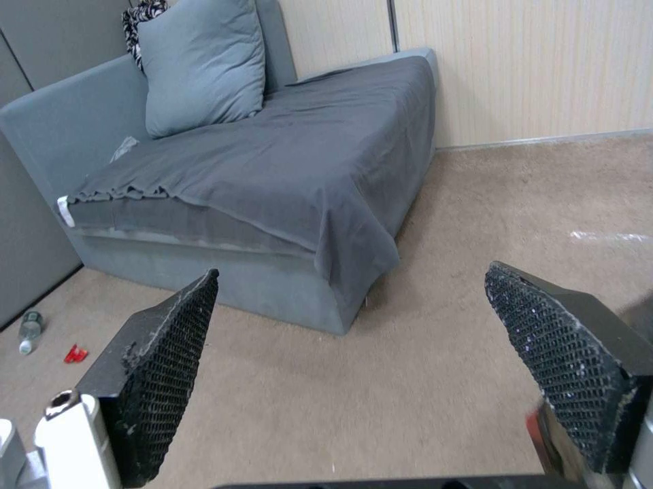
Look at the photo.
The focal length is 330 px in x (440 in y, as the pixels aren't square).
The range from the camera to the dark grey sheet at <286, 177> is 0.68 meters.
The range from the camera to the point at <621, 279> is 0.66 meters.
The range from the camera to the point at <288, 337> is 0.84 meters.
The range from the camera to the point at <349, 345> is 0.76 meters.
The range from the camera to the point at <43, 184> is 1.32 meters.
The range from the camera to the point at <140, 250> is 1.12 meters.
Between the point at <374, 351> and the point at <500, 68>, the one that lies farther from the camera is the point at <500, 68>.
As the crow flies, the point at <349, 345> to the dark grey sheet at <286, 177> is 0.32 meters.
